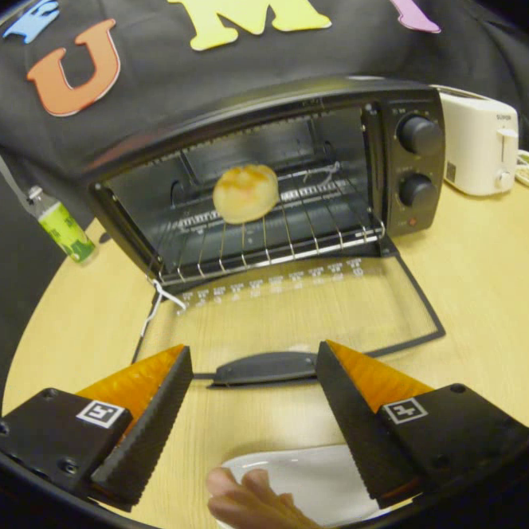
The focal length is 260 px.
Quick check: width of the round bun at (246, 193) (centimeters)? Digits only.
6.6
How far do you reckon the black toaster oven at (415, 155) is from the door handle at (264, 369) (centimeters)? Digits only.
22.8
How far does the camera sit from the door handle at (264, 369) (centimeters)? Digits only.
15.4
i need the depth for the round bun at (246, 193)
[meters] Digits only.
0.241
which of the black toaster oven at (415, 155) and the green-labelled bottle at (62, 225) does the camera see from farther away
green-labelled bottle
